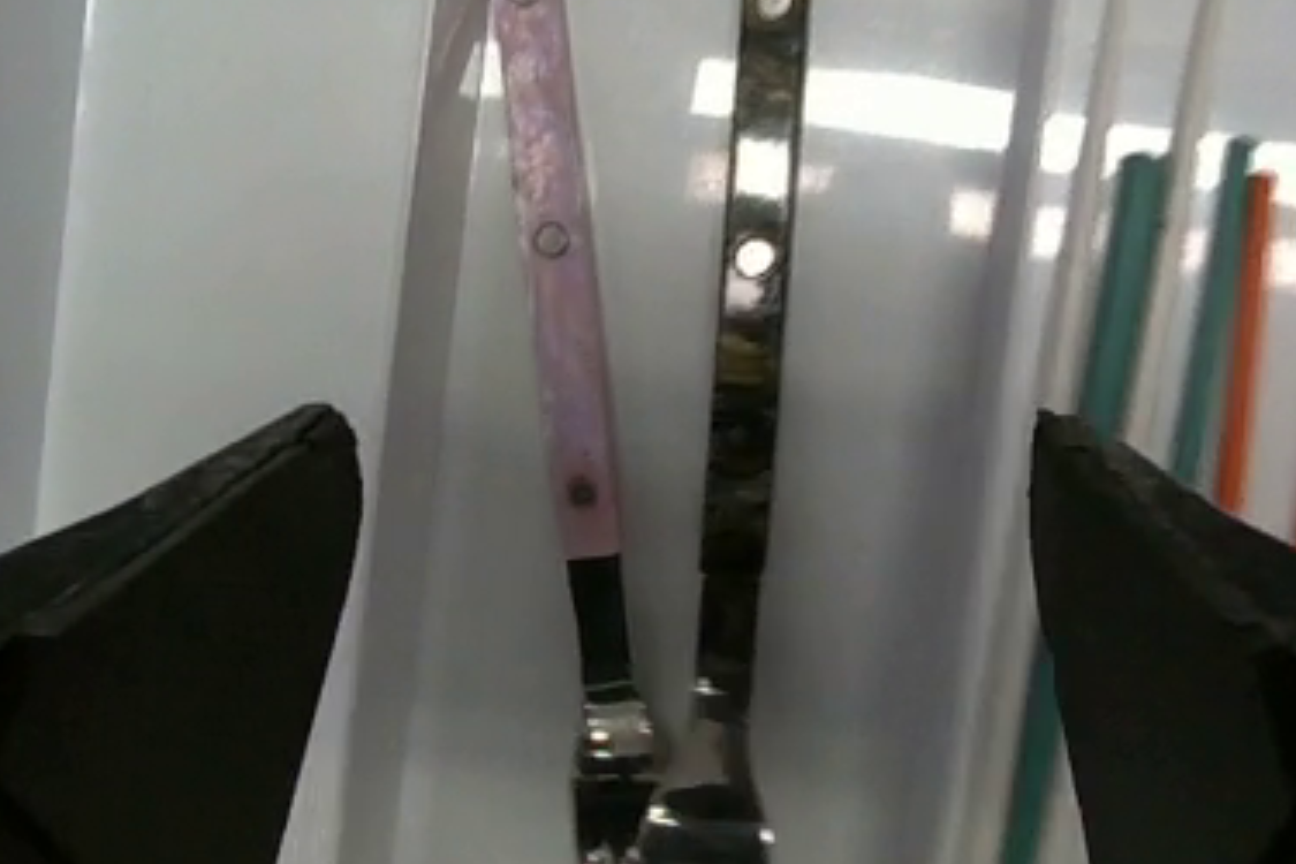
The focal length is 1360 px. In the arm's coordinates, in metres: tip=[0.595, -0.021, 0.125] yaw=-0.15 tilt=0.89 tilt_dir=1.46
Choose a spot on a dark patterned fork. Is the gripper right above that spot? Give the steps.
Dark patterned fork: pixel (751, 381)
Where the gripper would land: (736, 387)
Offset right in the picture: about 0.002 m
Offset up in the picture: about 0.000 m
Picture right, in the arm's axes = (cos(yaw), sin(yaw)) = (cos(-0.15), sin(-0.15)) = (0.989, -0.149)
Picture up, in the arm's axes = (-sin(yaw), cos(yaw)) = (0.149, 0.989)
Move = offset right * picture right + offset up * picture up = 0.002 * (0.989, -0.149) + 0.000 * (0.149, 0.989) = (0.002, 0.000) m
New position = tip + move = (0.595, -0.021) + (0.002, 0.000) = (0.597, -0.021) m
Length of the move = sqrt(0.002^2 + 0.000^2) = 0.002 m
Lined up (within 0.02 m)? 0.002 < 0.02, so yes
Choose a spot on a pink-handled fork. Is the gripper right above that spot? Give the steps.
Pink-handled fork: pixel (561, 347)
Where the gripper would land: (736, 387)
Offset right in the picture: about -0.033 m
Offset up in the picture: about 0.006 m
Picture right, in the arm's axes = (cos(yaw), sin(yaw)) = (cos(-0.15), sin(-0.15)) = (0.989, -0.149)
Picture up, in the arm's axes = (-sin(yaw), cos(yaw)) = (0.149, 0.989)
Move = offset right * picture right + offset up * picture up = -0.033 * (0.989, -0.149) + 0.006 * (0.149, 0.989) = (-0.032, 0.011) m
New position = tip + move = (0.595, -0.021) + (-0.032, 0.011) = (0.563, -0.010) m
Length of the move = sqrt((-0.032)^2 + 0.011^2) = 0.034 m
Lined up (within 0.02 m)? 0.034 >= 0.02, so no
